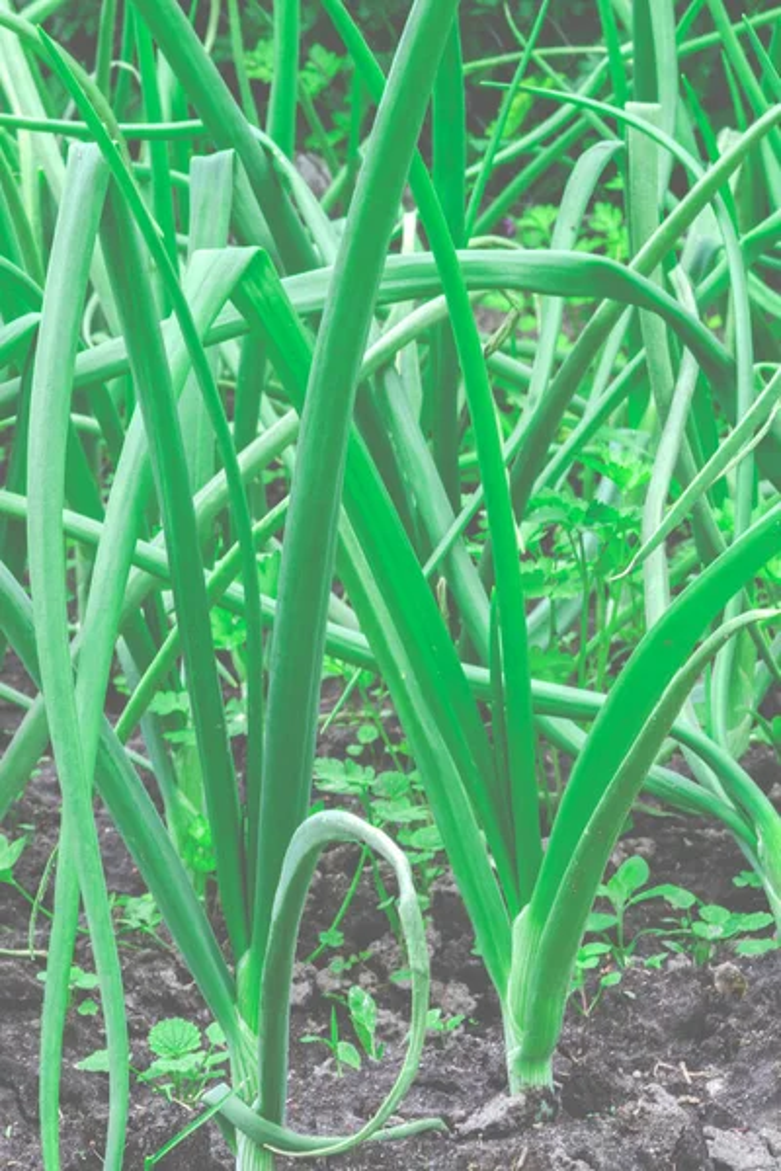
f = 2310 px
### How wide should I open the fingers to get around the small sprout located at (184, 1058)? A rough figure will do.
~3 cm.

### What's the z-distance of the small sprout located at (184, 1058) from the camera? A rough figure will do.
~88 cm.

